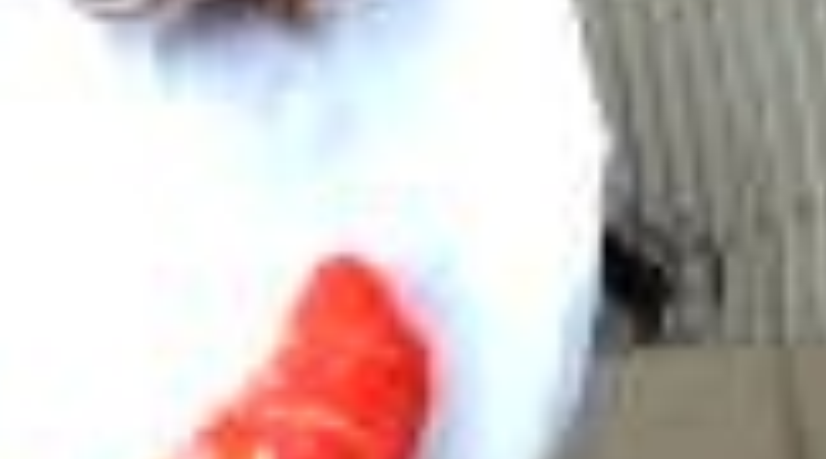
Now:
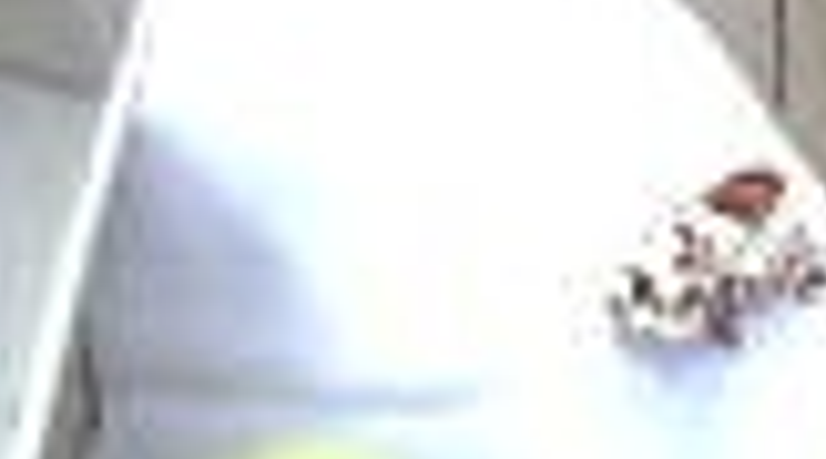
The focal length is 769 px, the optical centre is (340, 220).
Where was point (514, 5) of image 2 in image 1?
out of view
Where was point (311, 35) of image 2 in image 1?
out of view
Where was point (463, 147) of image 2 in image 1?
out of view
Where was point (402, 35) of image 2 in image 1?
out of view
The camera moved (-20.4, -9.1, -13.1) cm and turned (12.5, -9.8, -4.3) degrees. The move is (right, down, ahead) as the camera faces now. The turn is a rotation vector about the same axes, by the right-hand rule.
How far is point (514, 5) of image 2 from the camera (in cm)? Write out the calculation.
Same point in image 1: out of view, so can't triangulate
Estimated depth ≈ 48.5 cm
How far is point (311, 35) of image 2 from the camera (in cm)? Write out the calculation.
Same point in image 1: out of view, so can't triangulate
Estimated depth ≈ 43.1 cm
